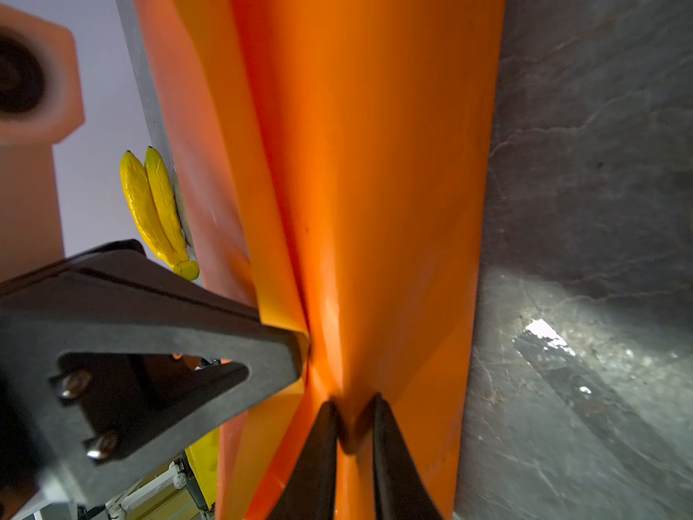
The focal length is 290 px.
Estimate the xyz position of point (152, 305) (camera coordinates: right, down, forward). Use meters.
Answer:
(-0.058, 0.012, 0.089)

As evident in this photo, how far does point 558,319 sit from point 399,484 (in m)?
0.083

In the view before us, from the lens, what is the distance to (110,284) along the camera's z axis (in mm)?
93

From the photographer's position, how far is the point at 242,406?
94 mm

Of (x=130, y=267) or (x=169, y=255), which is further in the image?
(x=169, y=255)

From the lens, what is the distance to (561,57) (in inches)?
3.34

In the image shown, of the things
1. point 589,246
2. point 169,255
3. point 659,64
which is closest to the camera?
point 659,64

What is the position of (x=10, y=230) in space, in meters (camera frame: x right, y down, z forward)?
(-0.107, -0.009, 0.095)

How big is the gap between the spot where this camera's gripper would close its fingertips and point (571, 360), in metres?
0.083

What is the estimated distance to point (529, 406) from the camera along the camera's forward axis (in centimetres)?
12.4

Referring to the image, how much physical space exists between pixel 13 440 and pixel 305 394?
8.4 centimetres

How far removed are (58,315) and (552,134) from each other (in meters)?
0.152

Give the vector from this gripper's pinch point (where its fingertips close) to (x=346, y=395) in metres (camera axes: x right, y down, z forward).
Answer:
(-0.001, -0.011, -0.010)

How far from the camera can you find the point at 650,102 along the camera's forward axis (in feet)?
0.243

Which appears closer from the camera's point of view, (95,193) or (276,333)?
(276,333)

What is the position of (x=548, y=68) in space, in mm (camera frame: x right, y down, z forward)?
(63, -56, 88)

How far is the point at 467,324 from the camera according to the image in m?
0.126

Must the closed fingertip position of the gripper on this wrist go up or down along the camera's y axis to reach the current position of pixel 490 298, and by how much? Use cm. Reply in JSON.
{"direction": "up", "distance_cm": 3.2}

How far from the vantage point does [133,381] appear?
0.101 m

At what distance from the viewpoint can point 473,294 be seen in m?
0.124

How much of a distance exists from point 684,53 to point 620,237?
0.045 m

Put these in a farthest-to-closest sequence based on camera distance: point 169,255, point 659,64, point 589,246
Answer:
1. point 169,255
2. point 589,246
3. point 659,64

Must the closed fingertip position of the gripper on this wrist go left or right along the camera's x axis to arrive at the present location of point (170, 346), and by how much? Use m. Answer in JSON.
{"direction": "left", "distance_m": 0.051}

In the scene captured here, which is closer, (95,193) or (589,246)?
(589,246)

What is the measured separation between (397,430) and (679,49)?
4.51 inches

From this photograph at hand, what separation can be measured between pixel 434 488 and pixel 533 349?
88mm

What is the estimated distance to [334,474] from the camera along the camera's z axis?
0.073 m
